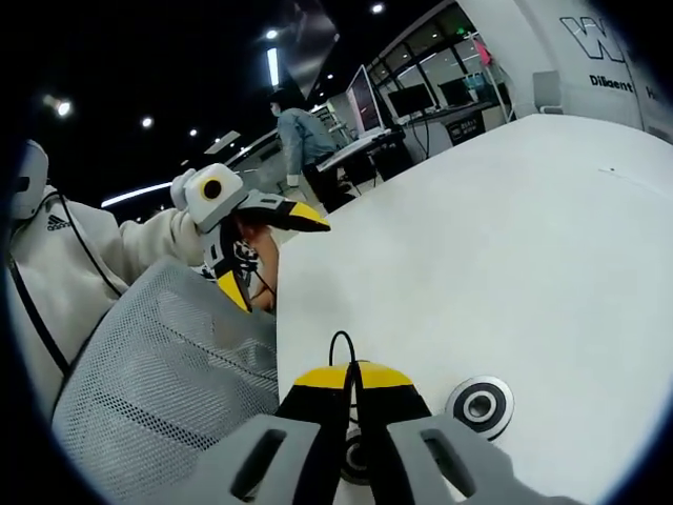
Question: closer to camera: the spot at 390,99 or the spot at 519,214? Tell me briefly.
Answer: the spot at 519,214

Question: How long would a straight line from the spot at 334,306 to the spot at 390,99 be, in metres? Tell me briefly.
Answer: Best guess: 2.653 m.

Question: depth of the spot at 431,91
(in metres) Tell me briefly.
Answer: The camera is 2.898 m from the spot at 431,91.

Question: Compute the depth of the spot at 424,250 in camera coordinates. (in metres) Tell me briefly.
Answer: Looks like 0.256 m.

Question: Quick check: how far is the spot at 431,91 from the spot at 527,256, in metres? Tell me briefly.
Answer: Somewhere around 4.246 m.

